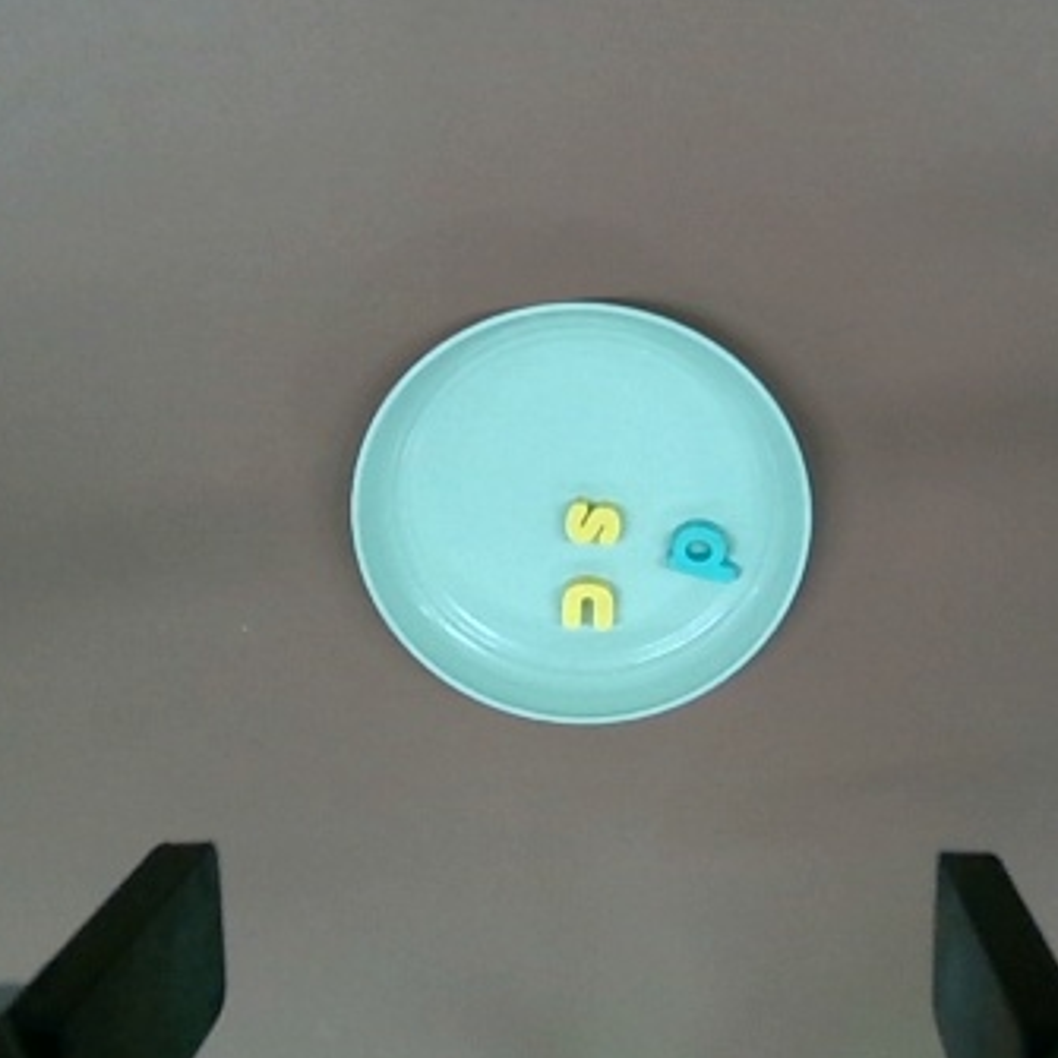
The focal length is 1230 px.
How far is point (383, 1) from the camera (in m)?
0.48
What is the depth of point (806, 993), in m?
0.65
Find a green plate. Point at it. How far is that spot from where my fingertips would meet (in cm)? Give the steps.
Where the fingertips would meet: pixel (590, 879), depth: about 16.4 cm
Green plate: pixel (475, 459), depth: about 53.8 cm
Forward = object depth - fingertip depth = 53.8 - 16.4 = 37.4 cm
Right of the fingertips: about -7.5 cm
Down from the fingertips: about -4.9 cm
Distance = sqrt(forward^2 + right^2 + down^2) = sqrt(37.4^2 + (-7.5)^2 + (-4.9)^2) = 38.5 cm
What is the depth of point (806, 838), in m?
0.61
